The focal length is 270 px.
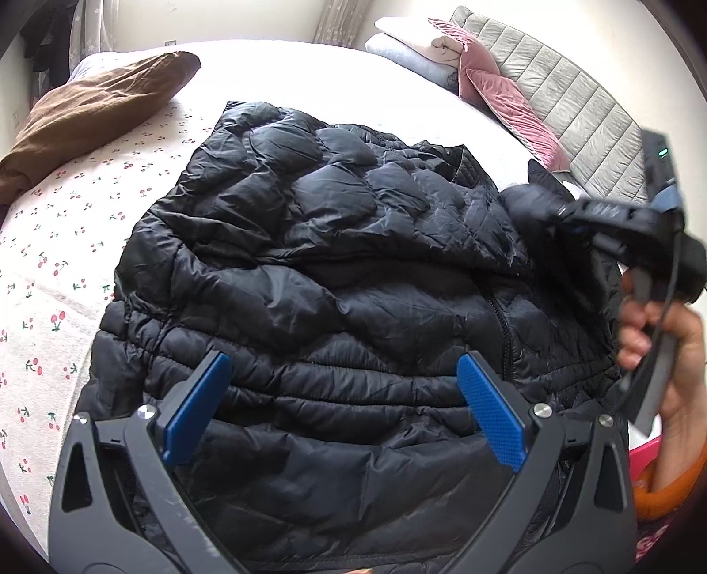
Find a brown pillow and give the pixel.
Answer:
[89,115]

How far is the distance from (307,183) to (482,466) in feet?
0.77

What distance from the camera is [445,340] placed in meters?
0.17

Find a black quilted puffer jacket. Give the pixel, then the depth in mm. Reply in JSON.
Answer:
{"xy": [335, 264], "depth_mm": 182}

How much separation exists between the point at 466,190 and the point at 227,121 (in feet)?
0.91

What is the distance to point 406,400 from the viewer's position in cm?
14.7

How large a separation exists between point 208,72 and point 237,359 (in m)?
0.63

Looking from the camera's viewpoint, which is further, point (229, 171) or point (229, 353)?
point (229, 171)

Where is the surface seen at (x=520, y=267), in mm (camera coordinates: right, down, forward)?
(191, -17, 247)

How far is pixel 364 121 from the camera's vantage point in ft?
1.36

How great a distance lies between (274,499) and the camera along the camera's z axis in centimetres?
9.2

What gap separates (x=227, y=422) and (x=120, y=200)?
207 millimetres

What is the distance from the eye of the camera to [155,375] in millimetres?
104

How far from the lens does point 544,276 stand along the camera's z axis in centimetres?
26.4

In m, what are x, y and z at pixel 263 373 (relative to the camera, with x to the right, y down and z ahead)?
(-0.041, 0.046, 0.128)

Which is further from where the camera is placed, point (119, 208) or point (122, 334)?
point (119, 208)

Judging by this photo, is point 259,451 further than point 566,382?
No

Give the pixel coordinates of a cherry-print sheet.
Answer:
(66, 264)

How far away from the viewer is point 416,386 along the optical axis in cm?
15.5

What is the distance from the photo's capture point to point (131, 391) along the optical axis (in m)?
0.09
